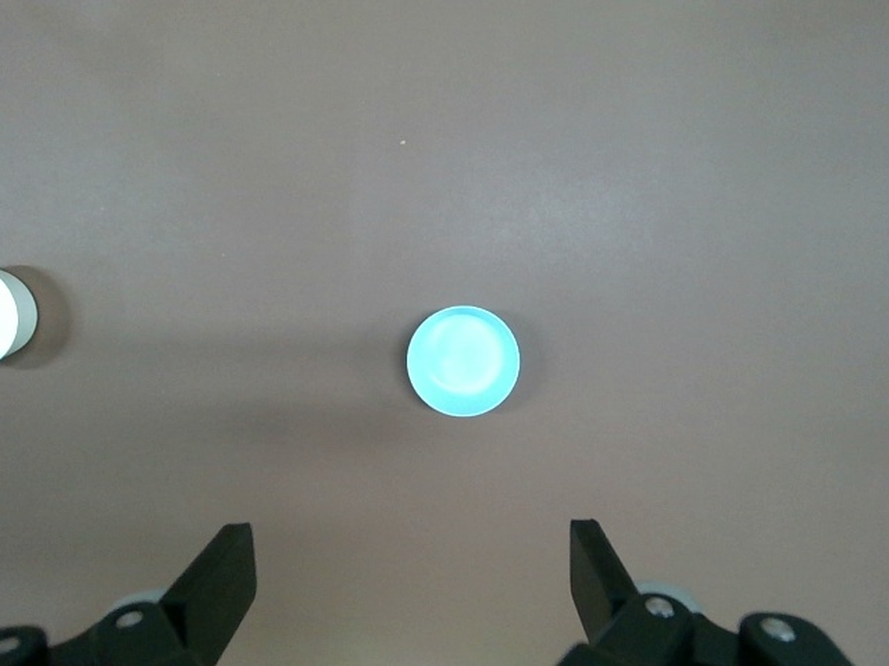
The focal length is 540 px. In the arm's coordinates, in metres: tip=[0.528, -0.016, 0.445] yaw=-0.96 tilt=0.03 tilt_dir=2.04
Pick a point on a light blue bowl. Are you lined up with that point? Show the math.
Light blue bowl: at (461, 350)
Spot straight below the gripper: (447, 343)
Gap right in the picture ≈ 0.016 m
Gap up in the picture ≈ -0.008 m
Picture right, in the arm's axes = (cos(yaw), sin(yaw)) = (cos(-0.96), sin(-0.96)) = (0.574, -0.819)
Picture up, in the arm's axes = (-sin(yaw), cos(yaw)) = (0.819, 0.574)
Move = gap right * picture right + gap up * picture up = 0.016 * (0.574, -0.819) + (-0.008) * (0.819, 0.574) = (0.003, -0.018) m
Target = tip + move = (0.528, -0.016) + (0.003, -0.018) = (0.531, -0.034) m
Length of the move = sqrt(0.003^2 + (-0.018)^2) = 0.018 m
Lined up (within 0.02 m)? 0.018 < 0.02, so yes
